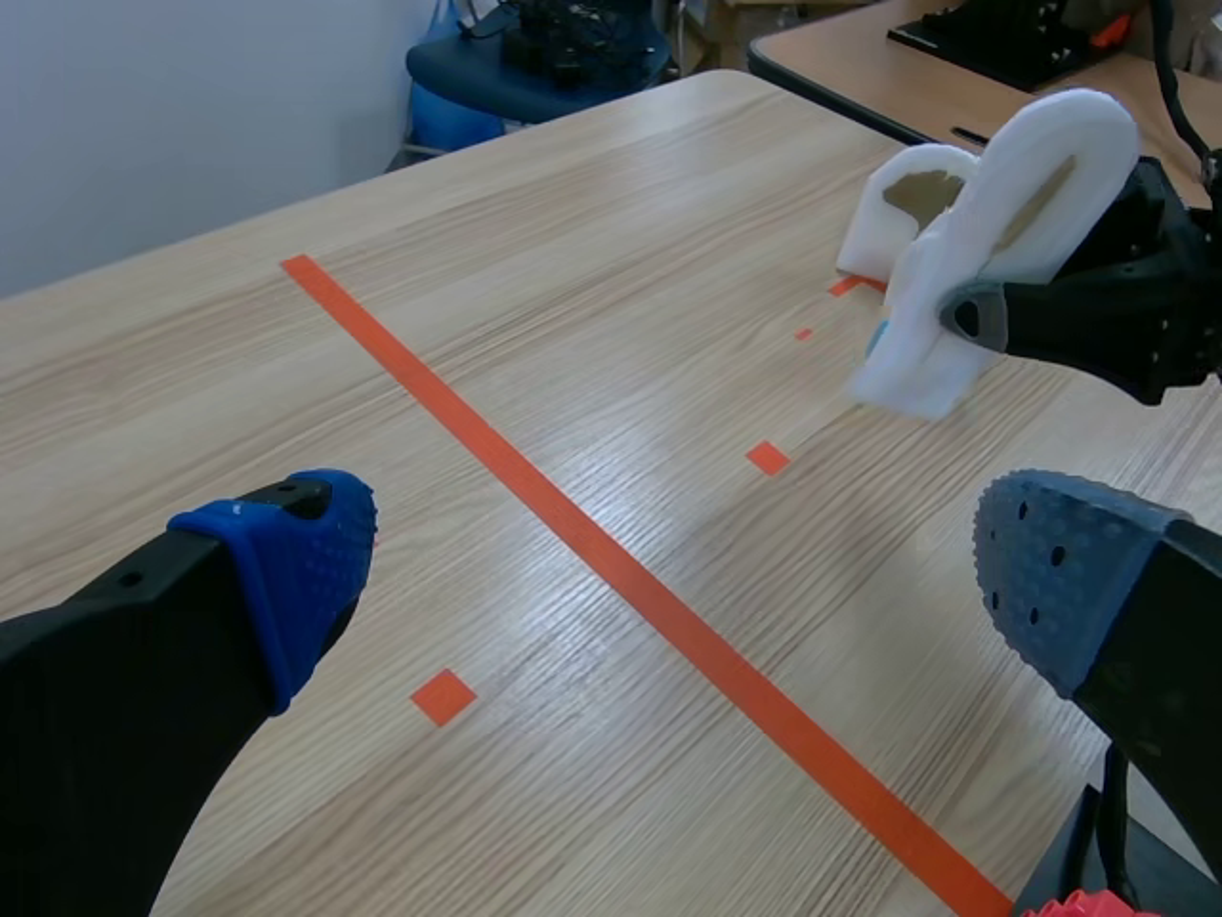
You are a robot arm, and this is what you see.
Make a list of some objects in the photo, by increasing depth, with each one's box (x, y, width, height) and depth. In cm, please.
- red plastic object: [1090, 13, 42, 37], 94.4 cm
- dark blue chair: [407, 6, 263, 118], 151.7 cm
- blue plastic bag: [411, 0, 93, 151], 195.6 cm

